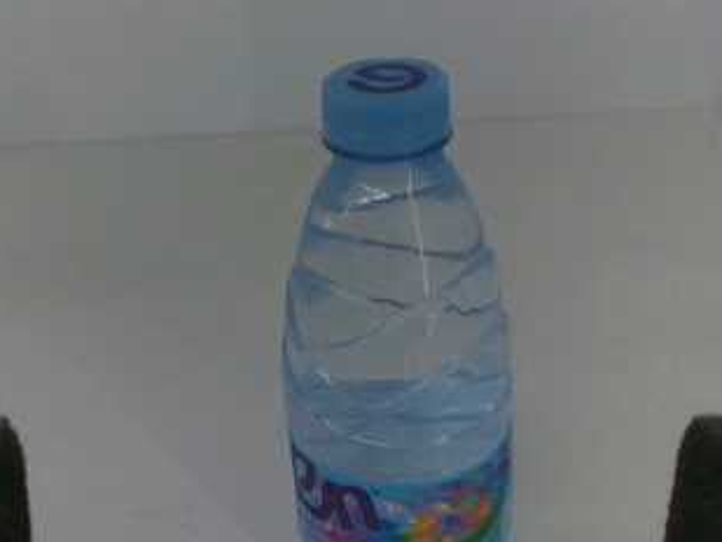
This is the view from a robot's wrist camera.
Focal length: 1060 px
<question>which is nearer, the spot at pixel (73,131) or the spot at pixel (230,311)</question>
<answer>The spot at pixel (230,311)</answer>
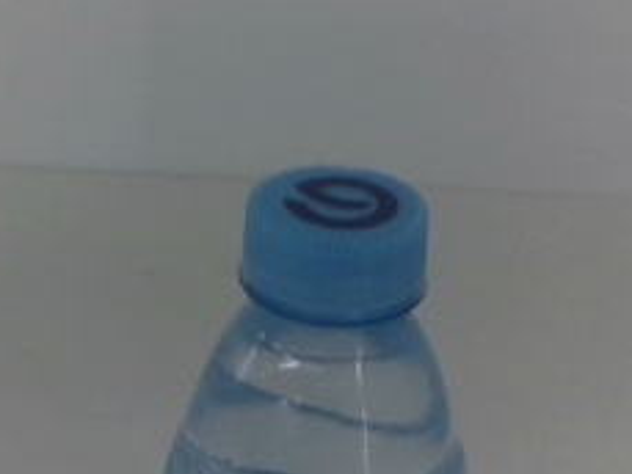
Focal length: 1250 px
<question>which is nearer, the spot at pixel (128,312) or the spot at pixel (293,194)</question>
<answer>The spot at pixel (293,194)</answer>
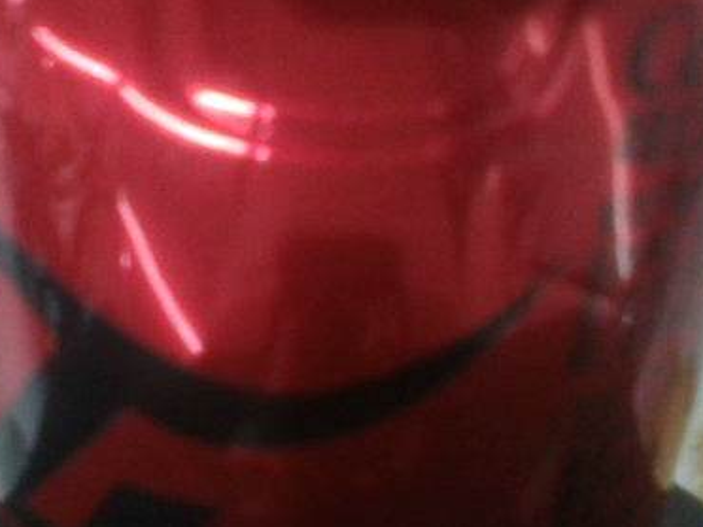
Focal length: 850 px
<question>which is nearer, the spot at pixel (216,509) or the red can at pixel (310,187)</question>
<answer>The spot at pixel (216,509)</answer>
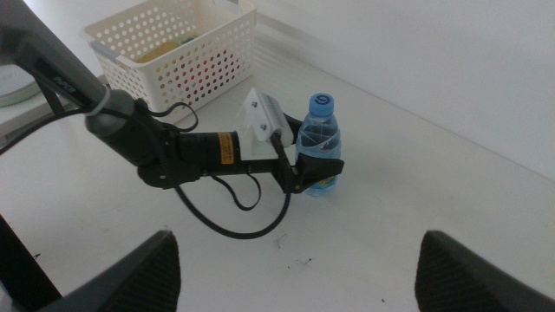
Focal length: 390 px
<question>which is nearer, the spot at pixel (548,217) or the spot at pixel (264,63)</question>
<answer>The spot at pixel (548,217)</answer>
